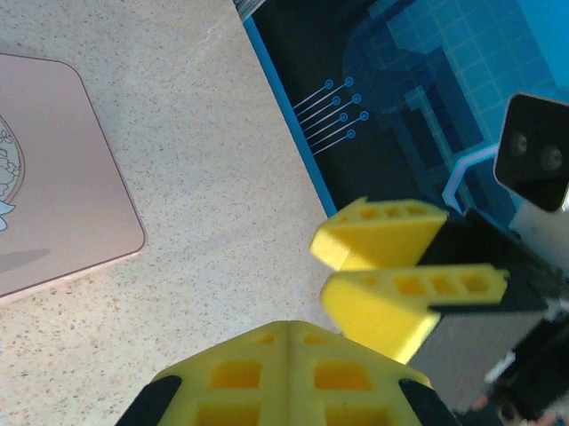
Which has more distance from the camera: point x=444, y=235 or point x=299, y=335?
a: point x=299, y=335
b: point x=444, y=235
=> b
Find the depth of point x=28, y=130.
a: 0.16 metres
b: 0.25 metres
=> b
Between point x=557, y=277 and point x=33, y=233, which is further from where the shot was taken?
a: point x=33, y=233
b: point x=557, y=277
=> a
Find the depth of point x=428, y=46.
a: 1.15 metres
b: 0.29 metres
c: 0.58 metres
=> c
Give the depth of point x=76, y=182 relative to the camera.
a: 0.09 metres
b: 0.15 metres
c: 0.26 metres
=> c
